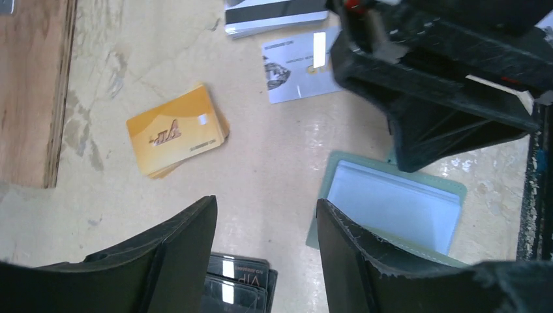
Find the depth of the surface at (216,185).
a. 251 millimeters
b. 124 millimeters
a

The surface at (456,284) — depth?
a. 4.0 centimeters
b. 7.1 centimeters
a

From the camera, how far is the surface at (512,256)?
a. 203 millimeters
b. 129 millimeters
a

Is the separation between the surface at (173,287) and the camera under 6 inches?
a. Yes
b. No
a

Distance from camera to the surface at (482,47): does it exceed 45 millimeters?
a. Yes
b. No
a

